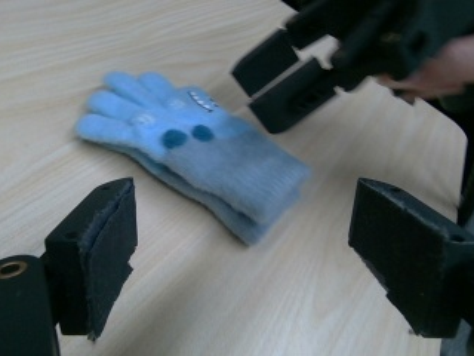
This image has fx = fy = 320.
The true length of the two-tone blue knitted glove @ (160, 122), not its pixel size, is 5 inches.
